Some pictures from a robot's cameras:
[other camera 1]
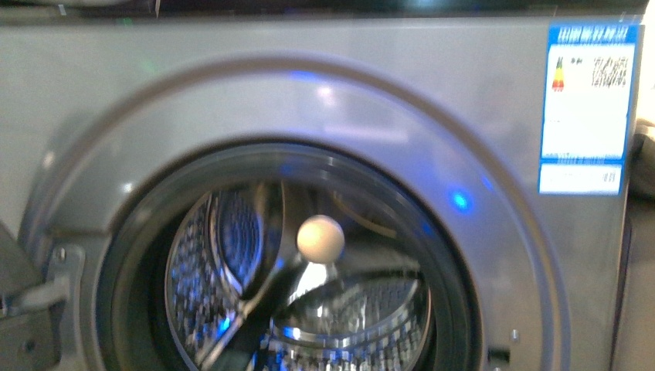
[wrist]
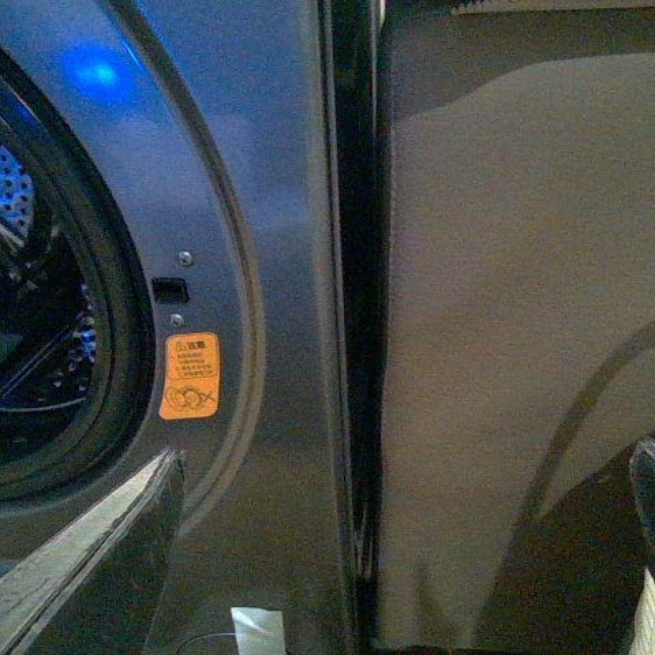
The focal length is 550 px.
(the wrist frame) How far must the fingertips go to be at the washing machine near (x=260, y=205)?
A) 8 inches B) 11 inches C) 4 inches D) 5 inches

A

